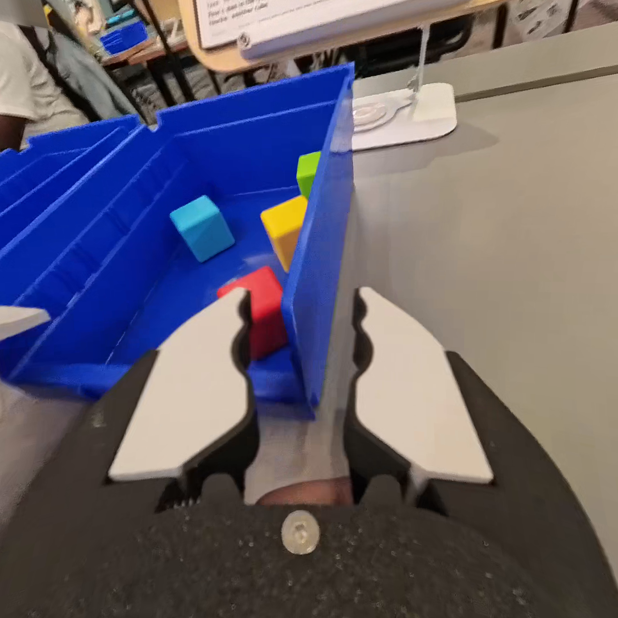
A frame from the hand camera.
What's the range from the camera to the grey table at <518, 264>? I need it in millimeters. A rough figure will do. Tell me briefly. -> Maybe 224 millimeters.
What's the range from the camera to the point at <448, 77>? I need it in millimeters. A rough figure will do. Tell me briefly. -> Maybe 474 millimeters.
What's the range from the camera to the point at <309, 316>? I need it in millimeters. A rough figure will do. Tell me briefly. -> Maybe 141 millimeters.
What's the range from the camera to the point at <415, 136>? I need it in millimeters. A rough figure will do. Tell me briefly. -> Maybe 372 millimeters.
